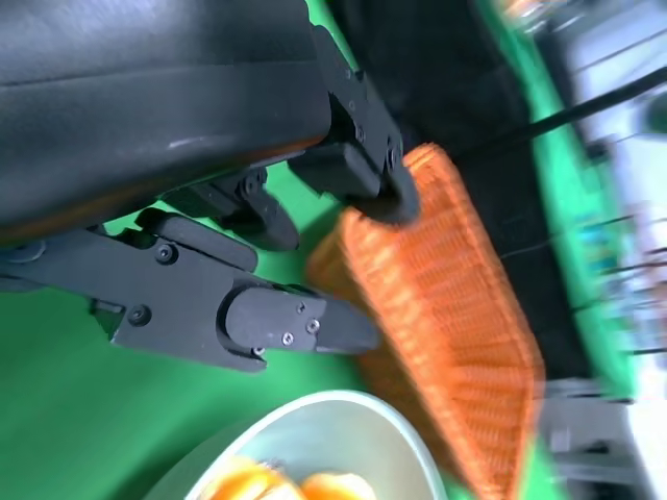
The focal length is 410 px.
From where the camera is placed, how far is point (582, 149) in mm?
1144

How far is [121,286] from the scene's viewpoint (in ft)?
0.287

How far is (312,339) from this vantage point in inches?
4.76

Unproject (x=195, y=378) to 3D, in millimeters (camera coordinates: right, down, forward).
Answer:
(-89, 79, 251)

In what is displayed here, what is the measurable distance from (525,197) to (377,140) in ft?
2.573

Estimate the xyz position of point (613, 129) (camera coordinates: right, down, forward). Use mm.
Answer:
(1101, -490, 1633)

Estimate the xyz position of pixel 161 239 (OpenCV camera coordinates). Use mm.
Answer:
(-42, -3, 96)

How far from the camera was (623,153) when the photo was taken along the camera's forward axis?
1671 millimetres

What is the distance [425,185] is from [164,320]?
0.360 meters

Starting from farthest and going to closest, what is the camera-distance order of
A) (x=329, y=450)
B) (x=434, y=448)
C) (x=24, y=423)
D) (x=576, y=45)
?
1. (x=576, y=45)
2. (x=434, y=448)
3. (x=329, y=450)
4. (x=24, y=423)

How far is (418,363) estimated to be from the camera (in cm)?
28.5

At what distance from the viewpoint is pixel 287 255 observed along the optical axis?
33.1cm

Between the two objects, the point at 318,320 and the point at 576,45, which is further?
the point at 576,45

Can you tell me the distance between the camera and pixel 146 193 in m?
0.071

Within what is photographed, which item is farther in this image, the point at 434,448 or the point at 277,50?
the point at 434,448

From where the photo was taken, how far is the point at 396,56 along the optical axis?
2.623 ft

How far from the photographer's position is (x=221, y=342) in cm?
10.6

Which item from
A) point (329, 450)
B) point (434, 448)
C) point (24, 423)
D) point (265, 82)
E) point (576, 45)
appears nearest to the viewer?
point (265, 82)

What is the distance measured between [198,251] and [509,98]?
800mm

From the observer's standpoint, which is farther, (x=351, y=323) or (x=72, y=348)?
(x=72, y=348)

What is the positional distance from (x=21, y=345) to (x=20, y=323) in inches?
0.41

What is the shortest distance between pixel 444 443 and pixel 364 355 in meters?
0.087

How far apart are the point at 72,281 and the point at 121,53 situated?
4.6 centimetres
